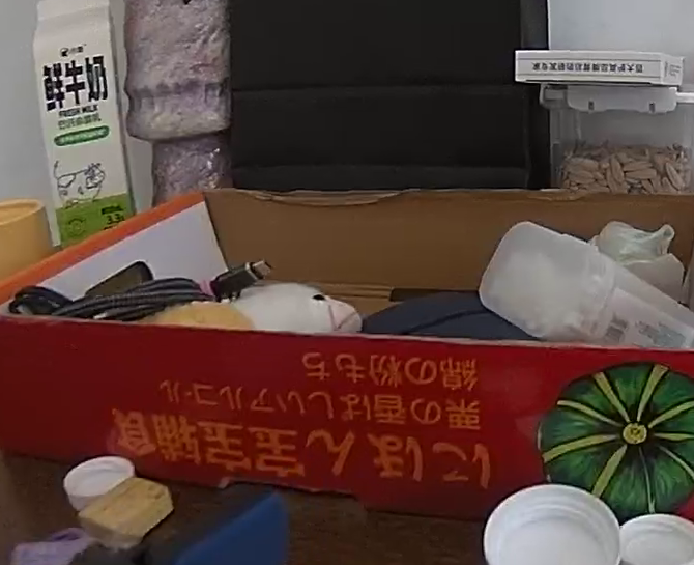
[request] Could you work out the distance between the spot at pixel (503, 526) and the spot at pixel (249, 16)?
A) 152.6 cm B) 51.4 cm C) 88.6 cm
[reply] B)
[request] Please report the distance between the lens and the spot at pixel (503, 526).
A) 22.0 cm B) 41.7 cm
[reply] A)
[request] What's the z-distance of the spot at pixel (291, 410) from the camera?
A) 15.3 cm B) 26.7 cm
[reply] B)
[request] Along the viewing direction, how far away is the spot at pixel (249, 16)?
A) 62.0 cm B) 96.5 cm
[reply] A)
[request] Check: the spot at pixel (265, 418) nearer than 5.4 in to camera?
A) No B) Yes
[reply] A)
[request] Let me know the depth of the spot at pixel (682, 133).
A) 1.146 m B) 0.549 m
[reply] B)
